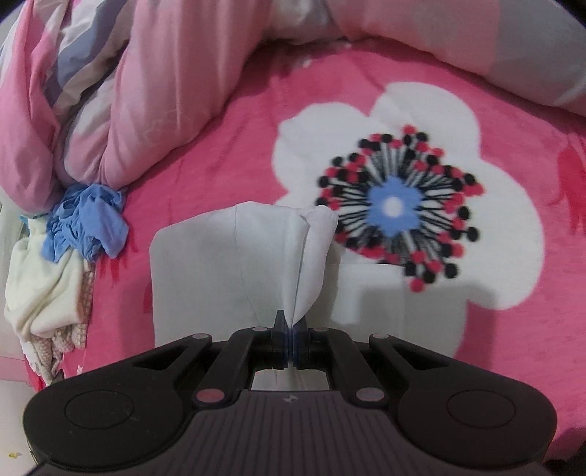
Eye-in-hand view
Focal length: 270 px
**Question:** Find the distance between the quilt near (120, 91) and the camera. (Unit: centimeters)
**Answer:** The quilt near (120, 91) sits about 21.7cm away.

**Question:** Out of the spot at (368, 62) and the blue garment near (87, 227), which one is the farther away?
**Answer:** Farther: the blue garment near (87, 227)

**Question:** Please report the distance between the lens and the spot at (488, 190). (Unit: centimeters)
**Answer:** About 15.5cm from the camera.

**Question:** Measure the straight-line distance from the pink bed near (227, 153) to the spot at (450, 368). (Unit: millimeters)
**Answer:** I get 273mm.

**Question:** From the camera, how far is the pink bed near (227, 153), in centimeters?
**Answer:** 26.8cm from the camera.

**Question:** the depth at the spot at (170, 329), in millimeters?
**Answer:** That's 198mm.

